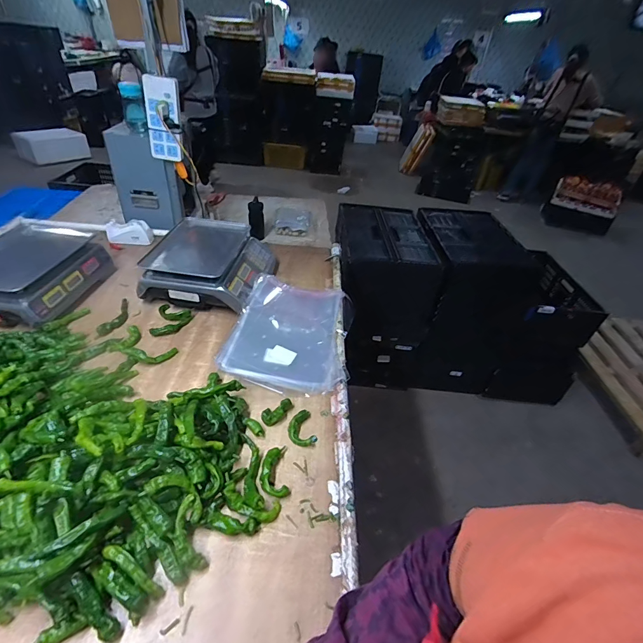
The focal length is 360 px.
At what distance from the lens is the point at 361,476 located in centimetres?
156.7

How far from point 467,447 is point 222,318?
1474 mm

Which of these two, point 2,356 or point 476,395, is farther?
point 476,395

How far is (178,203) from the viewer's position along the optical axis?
1423 mm

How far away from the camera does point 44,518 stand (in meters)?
0.52

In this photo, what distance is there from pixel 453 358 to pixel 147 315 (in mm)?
1447

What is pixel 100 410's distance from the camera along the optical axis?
0.69 m

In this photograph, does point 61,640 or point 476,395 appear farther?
point 476,395

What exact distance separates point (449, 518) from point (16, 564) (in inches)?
61.04

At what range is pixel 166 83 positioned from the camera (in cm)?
110.0

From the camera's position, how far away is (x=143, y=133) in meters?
1.28

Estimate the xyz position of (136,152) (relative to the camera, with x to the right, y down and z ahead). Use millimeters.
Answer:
(-687, -628, 1346)

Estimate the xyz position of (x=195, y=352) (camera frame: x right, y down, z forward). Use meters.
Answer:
(-0.328, 0.080, 0.940)

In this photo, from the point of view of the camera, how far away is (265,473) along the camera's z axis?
26.67 inches

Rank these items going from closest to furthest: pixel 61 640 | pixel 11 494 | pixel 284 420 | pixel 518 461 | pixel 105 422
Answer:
pixel 61 640
pixel 11 494
pixel 105 422
pixel 284 420
pixel 518 461

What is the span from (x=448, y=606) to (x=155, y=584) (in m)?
0.43

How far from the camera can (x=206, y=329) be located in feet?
3.31

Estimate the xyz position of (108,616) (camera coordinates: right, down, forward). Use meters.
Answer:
(-0.291, 0.403, 0.493)

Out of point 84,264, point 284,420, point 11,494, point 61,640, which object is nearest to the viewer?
point 61,640

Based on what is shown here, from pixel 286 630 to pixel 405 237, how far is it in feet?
5.26

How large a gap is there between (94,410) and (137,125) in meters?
1.08

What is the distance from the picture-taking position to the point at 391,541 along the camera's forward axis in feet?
4.61

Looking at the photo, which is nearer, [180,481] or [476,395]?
[180,481]
